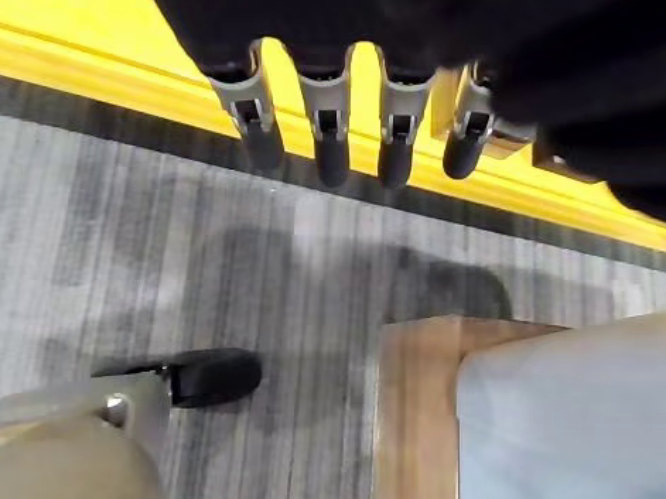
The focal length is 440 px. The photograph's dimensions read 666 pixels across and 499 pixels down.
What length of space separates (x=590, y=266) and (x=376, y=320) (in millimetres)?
438

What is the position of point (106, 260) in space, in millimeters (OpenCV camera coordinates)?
(-289, 16, 576)

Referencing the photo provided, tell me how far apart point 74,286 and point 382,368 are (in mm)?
444

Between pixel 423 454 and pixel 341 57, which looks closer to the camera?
pixel 341 57

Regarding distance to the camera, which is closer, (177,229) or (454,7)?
(454,7)

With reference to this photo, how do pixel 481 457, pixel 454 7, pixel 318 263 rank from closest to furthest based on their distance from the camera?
pixel 454 7, pixel 481 457, pixel 318 263

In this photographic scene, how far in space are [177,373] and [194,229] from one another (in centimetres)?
19.2

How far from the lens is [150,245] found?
591 mm

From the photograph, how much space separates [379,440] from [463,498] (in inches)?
7.70

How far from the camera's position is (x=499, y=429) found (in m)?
0.445

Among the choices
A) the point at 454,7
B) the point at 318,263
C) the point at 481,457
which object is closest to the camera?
the point at 454,7

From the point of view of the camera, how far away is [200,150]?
2.036 feet

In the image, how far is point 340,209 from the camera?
0.666 metres

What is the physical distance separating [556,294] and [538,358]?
407mm

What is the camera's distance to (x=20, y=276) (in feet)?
1.798

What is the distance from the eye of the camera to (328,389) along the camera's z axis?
62.9 cm

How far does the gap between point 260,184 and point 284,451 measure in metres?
0.380

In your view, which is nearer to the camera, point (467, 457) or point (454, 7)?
point (454, 7)

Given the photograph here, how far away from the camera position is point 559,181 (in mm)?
540

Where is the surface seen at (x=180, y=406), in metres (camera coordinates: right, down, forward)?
(-0.197, 0.203, 0.562)

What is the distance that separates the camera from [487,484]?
0.442 meters

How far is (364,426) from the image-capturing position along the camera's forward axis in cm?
63.8

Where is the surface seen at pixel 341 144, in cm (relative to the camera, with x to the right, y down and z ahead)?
(0.3, -4.1, 17.7)
